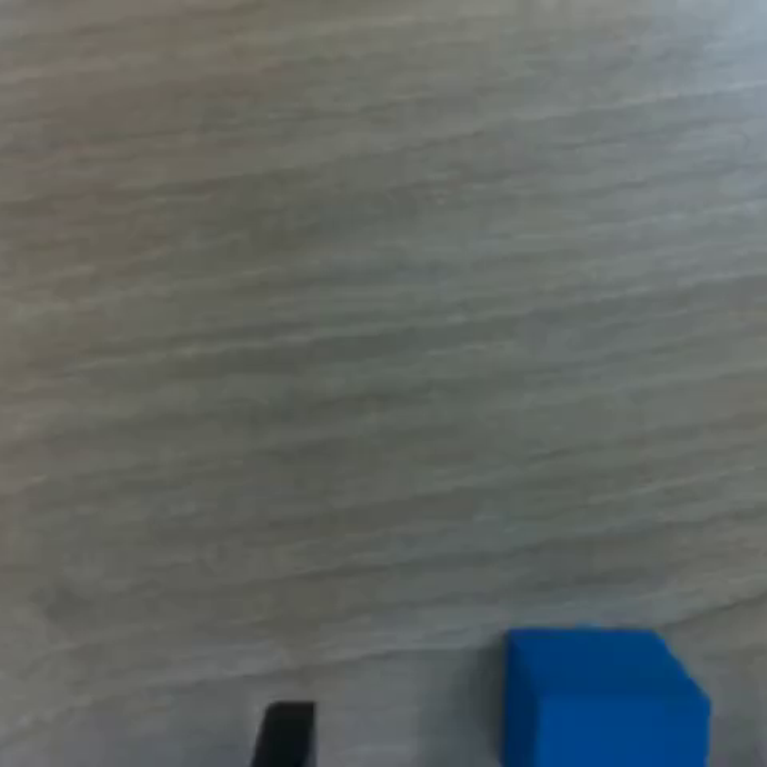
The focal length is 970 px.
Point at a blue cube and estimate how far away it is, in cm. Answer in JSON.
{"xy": [596, 695], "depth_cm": 14.2}
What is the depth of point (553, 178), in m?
0.156
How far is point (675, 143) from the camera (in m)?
0.157
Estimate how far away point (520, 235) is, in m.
0.157
